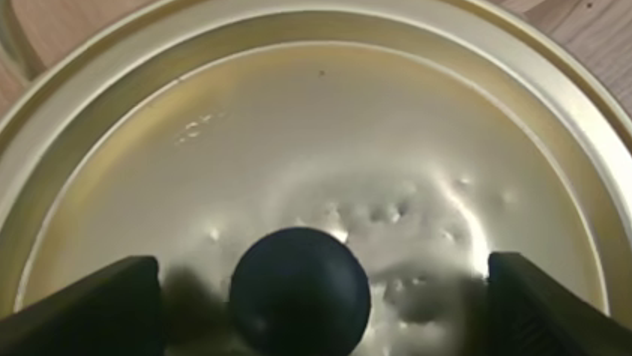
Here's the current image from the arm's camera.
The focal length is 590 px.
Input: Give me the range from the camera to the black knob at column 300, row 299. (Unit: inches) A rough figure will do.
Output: I'd estimate 4 inches.
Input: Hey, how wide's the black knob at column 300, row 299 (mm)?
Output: I'd put it at 26 millimeters.
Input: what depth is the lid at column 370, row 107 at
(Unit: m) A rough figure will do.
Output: 0.15 meters from the camera.
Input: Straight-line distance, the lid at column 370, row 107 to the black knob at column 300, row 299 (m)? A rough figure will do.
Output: That's roughly 0.06 meters.
